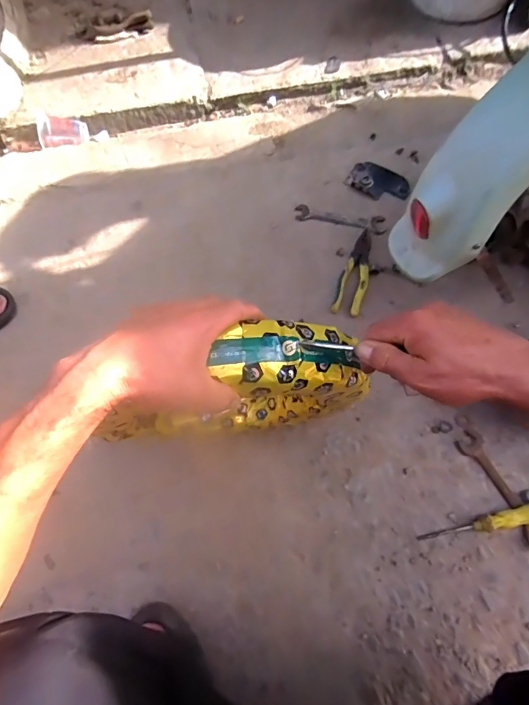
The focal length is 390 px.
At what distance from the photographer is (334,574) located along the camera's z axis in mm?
602

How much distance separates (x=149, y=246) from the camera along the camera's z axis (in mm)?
869

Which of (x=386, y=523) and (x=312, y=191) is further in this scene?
(x=312, y=191)

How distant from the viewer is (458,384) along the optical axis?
0.305 metres

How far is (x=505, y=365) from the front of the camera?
0.292 metres

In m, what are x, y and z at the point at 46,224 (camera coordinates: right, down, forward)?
(-0.489, -0.284, 0.890)

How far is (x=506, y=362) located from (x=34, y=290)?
34.56 inches

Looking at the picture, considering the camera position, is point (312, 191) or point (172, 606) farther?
point (312, 191)

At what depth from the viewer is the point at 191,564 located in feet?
2.111

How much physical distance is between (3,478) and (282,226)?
0.735m

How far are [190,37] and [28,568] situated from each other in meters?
1.312

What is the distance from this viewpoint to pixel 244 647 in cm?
57.6

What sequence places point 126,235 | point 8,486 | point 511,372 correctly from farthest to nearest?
point 126,235
point 511,372
point 8,486

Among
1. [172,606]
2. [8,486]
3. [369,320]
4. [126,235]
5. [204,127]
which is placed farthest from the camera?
[204,127]

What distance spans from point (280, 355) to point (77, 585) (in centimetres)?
56.2

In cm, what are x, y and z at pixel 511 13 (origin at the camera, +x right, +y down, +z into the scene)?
(63.1, -86.2, 104.8)

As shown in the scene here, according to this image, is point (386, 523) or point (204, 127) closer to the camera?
point (386, 523)

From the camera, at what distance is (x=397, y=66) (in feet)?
3.466

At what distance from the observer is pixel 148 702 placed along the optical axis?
284 mm

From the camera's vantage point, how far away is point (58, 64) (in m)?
1.093

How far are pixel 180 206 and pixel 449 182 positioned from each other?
0.597 meters

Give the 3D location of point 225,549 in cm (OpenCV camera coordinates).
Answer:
(-6.5, 33.1, 64.6)

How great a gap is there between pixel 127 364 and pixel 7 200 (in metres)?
0.878
